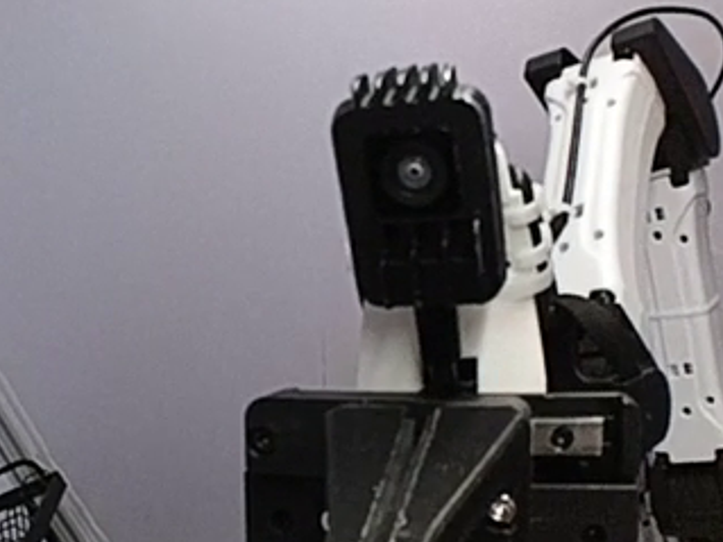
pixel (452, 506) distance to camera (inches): 5
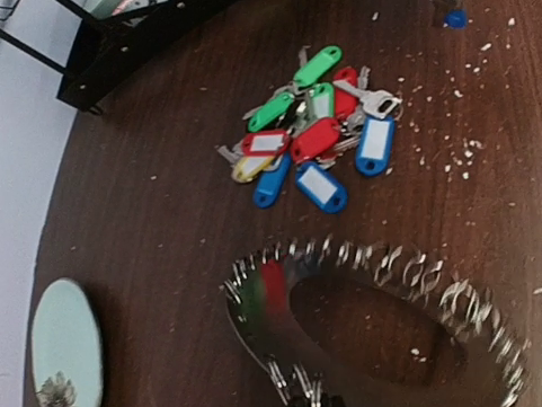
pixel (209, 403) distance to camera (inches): 11
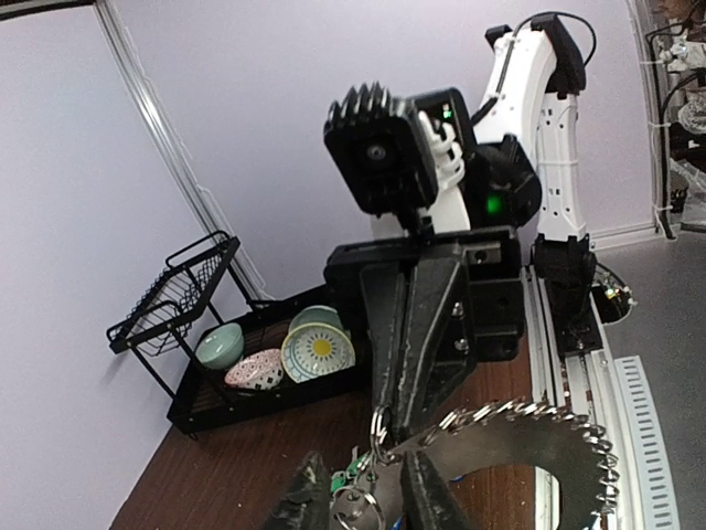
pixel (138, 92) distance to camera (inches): 28
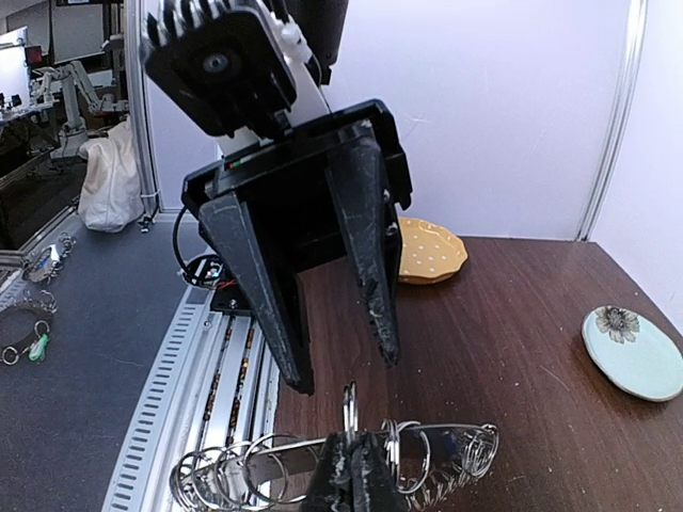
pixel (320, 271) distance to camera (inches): 23
